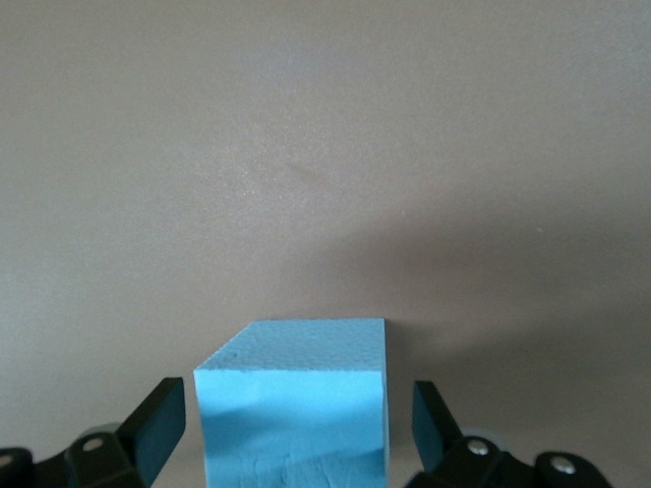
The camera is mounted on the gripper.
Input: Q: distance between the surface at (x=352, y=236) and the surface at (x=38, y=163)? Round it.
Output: ~16 centimetres
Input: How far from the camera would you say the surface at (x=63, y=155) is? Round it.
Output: Somewhere near 19 centimetres.
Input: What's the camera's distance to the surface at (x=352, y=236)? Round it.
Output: Approximately 17 centimetres.
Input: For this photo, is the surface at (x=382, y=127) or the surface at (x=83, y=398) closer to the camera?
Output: Going with the surface at (x=382, y=127).
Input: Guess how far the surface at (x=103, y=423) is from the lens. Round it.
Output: Maybe 20 centimetres.
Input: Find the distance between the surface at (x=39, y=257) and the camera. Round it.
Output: I'd estimate 19 centimetres.
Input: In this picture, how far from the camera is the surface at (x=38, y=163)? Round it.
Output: Around 19 centimetres.
